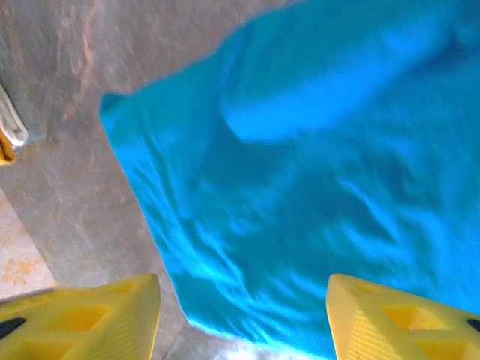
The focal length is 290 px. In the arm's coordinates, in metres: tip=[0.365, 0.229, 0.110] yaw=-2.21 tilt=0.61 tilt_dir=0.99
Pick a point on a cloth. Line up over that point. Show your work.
Cloth: pixel (310, 153)
Spot straight below the gripper: (319, 201)
Error right in the picture ~ -0.005 m
Error up in the picture ~ 0.025 m
Picture right, in the arm's axes = (cos(yaw), sin(yaw)) = (cos(-2.21), sin(-2.21)) = (-0.597, -0.803)
Picture up, in the arm's axes = (-sin(yaw), cos(yaw)) = (0.803, -0.597)
Move = error right * picture right + error up * picture up = -0.005 * (-0.597, -0.803) + 0.025 * (0.803, -0.597) = (0.023, -0.011) m
New position = tip + move = (0.365, 0.229) + (0.023, -0.011) = (0.388, 0.218) m
Length of the move = sqrt(0.023**2 + (-0.011)**2) = 0.025 m
Lined up already (within 0.02 m)? 0.025 >= 0.02, so no
